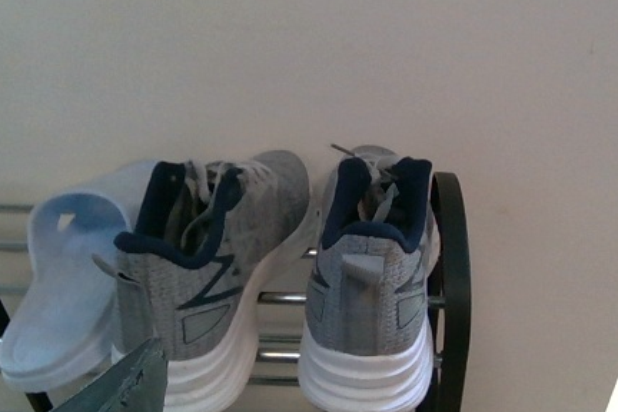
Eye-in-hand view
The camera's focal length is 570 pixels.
In this wrist-cam shot, is the pale blue slide on the left or the right side of the fingers?
Left.
How much more forward travel do the fingers need to be level with the pale blue slide? No need to be exact.
Approximately 0.22 m.
